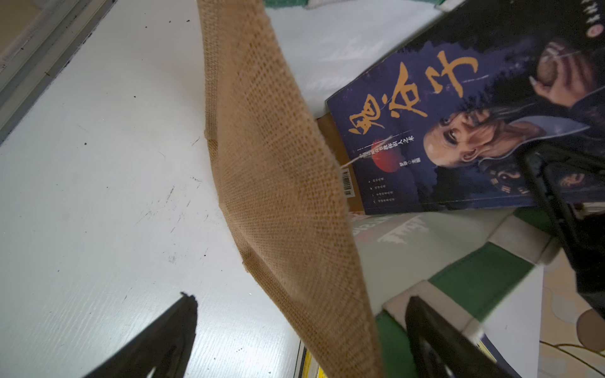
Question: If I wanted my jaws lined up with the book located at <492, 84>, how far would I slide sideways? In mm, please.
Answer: right 129 millimeters

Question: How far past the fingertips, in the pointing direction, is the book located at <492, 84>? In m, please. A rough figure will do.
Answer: 0.09 meters

